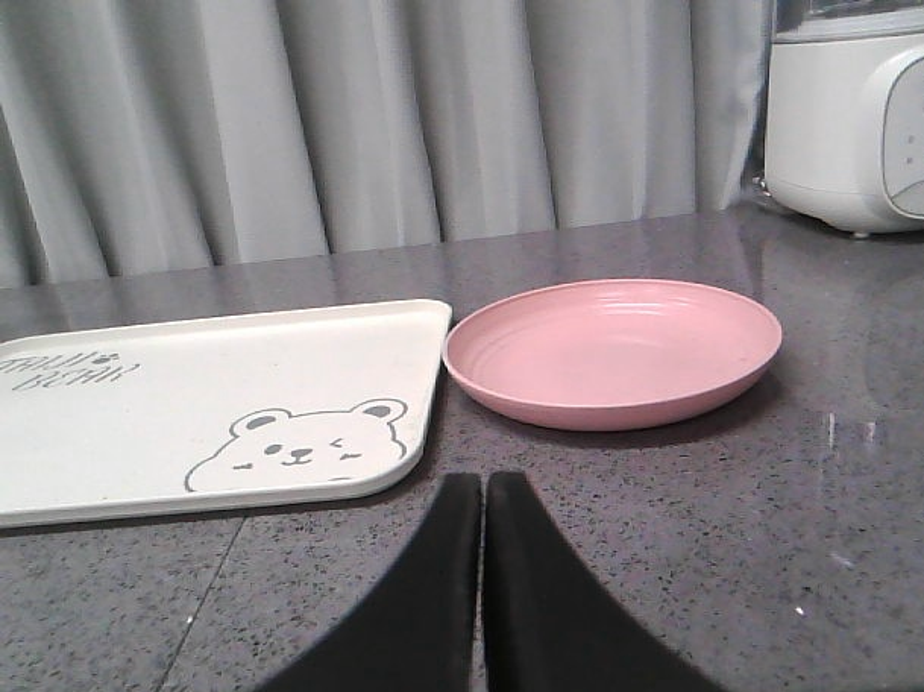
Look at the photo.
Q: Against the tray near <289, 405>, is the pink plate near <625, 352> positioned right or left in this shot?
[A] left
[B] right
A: B
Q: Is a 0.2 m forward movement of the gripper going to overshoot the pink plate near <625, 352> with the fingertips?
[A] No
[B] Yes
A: A
